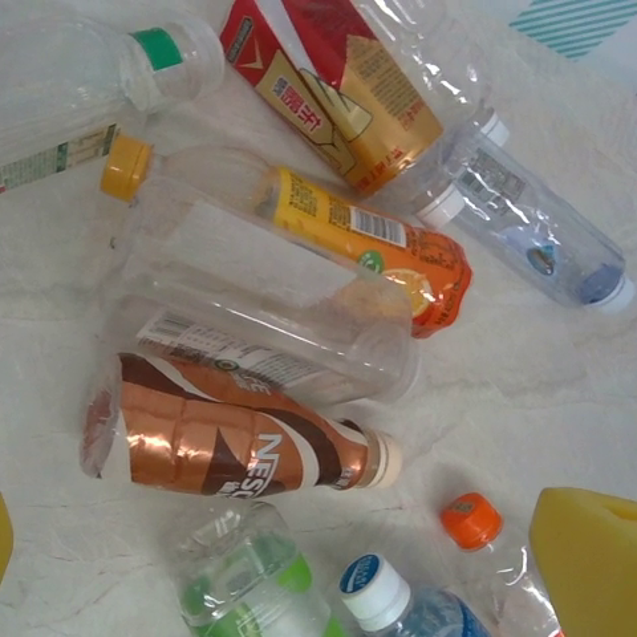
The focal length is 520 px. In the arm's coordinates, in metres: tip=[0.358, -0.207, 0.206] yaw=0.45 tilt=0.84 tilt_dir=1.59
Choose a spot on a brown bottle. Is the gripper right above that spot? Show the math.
Brown bottle: pixel (227, 445)
Going straight down, the gripper lands at: (110, 492)
Gap right in the image ~ 0.037 m
Gap up in the image ~ 0.020 m
Image right, in the arm's axes = (cos(yaw), sin(yaw)) = (cos(0.45), sin(0.45)) = (0.900, 0.435)
Image up, in the arm's axes = (-sin(yaw), cos(yaw)) = (-0.435, 0.900)
Move = gap right * image right + gap up * image up = 0.037 * (0.900, 0.435) + 0.020 * (-0.435, 0.900) = (0.025, 0.034) m
Goal = tip + move = (0.358, -0.207) + (0.025, 0.034) = (0.383, -0.173) m
Distance to move = sqrt(0.025**2 + 0.034**2) = 0.042 m
Lined up (within 0.02 m)? 0.042 >= 0.02, so no
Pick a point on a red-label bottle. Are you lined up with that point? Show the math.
Red-label bottle: pixel (333, 80)
Going straight down, the gripper lands at: (110, 492)
Gap right in the image ~ 0.095 m
Gap up in the image ~ 0.220 m
Image right, in the arm's axes = (cos(yaw), sin(yaw)) = (cos(0.45), sin(0.45)) = (0.900, 0.435)
Image up, in the arm's axes = (-sin(yaw), cos(yaw)) = (-0.435, 0.900)
Move = gap right * image right + gap up * image up = 0.095 * (0.900, 0.435) + 0.220 * (-0.435, 0.900) = (-0.010, 0.239) m
Goal = tip + move = (0.358, -0.207) + (-0.010, 0.239) = (0.348, 0.032) m
Distance to move = sqrt((-0.010)**2 + 0.239**2) = 0.239 m
Lined up (within 0.02 m)? 0.239 >= 0.02, so no
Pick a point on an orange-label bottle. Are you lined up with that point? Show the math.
Orange-label bottle: pixel (366, 246)
Going straight down, the gripper lands at: (110, 492)
Gap right in the image ~ 0.110 m
Gap up in the image ~ 0.121 m
Image right, in the arm's axes = (cos(yaw), sin(yaw)) = (cos(0.45), sin(0.45)) = (0.900, 0.435)
Image up, in the arm's axes = (-sin(yaw), cos(yaw)) = (-0.435, 0.900)
Move = gap right * image right + gap up * image up = 0.110 * (0.900, 0.435) + 0.121 * (-0.435, 0.900) = (0.046, 0.157) m
Goal = tip + move = (0.358, -0.207) + (0.046, 0.157) = (0.404, -0.050) m
Distance to move = sqrt(0.046**2 + 0.157**2) = 0.164 m
Lined up (within 0.02 m)? 0.164 >= 0.02, so no
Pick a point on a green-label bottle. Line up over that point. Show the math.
Green-label bottle: pixel (240, 577)
Going straight down, the gripper lands at: (110, 492)
Gap right in the image ~ 0.046 m
Gap up in the image ~ -0.033 m
Image right, in the arm's axes = (cos(yaw), sin(yaw)) = (cos(0.45), sin(0.45)) = (0.900, 0.435)
Image up, in the arm's axes = (-sin(yaw), cos(yaw)) = (-0.435, 0.900)
Move = gap right * image right + gap up * image up = 0.046 * (0.900, 0.435) + (-0.033) * (-0.435, 0.900) = (0.056, -0.010) m
Goal = tip + move = (0.358, -0.207) + (0.056, -0.010) = (0.414, -0.217) m
Distance to move = sqrt(0.056**2 + (-0.010)**2) = 0.057 m
Lined up already (within 0.02 m)? 0.057 >= 0.02, so no
